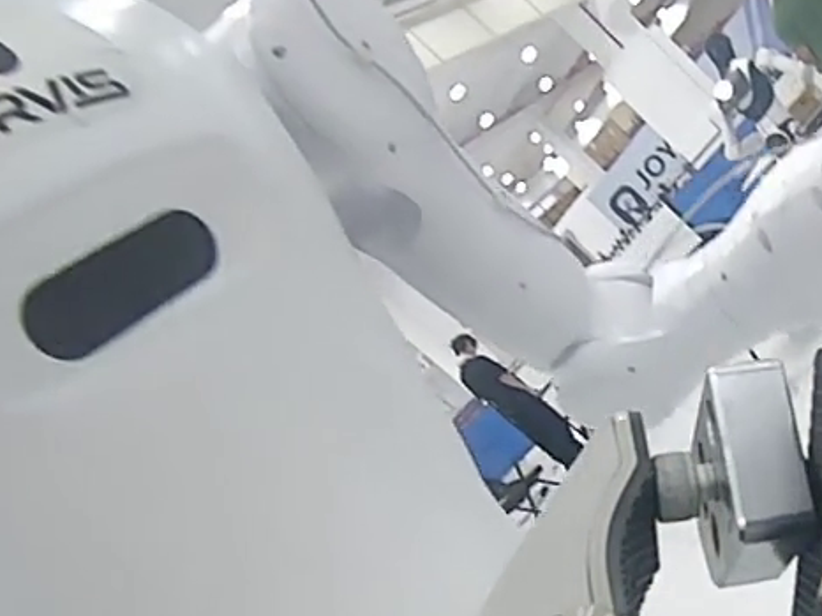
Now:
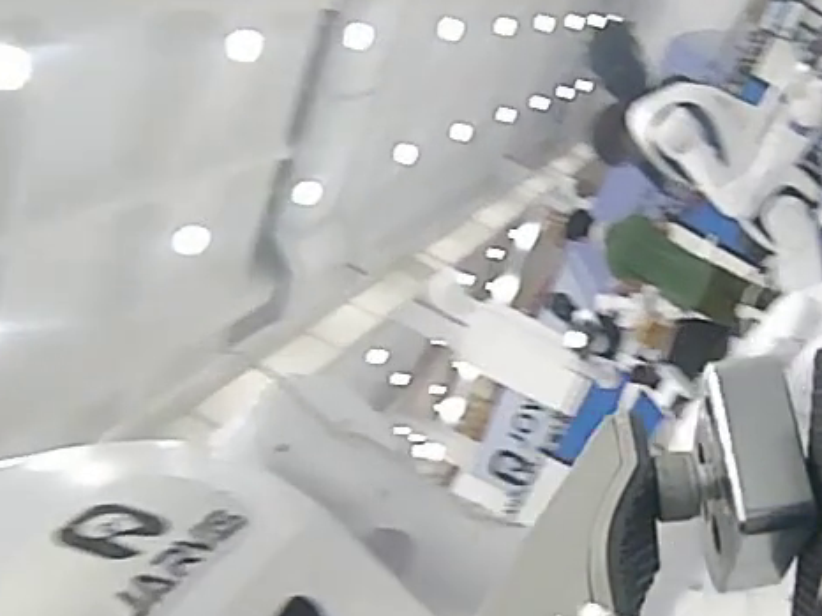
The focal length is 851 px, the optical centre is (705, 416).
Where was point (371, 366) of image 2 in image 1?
[522, 63]
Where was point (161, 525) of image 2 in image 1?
[10, 63]
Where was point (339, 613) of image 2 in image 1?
[232, 247]
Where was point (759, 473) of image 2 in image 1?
moved
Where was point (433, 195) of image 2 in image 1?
out of view
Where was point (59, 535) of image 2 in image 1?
out of view
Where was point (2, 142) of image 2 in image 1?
out of view
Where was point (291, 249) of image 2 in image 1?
out of view
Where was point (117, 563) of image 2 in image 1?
out of view
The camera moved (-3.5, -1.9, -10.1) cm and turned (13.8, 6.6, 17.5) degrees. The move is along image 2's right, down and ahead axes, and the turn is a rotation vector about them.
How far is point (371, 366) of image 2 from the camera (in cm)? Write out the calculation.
Match in image 1: (522, 63)
Lens distortion: too large to triangulate
Estimated depth ≈ 611.7 cm
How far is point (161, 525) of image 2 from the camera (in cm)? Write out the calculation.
Match in image 1: (10, 63)
Lens distortion: too large to triangulate
Estimated depth ≈ 32.0 cm
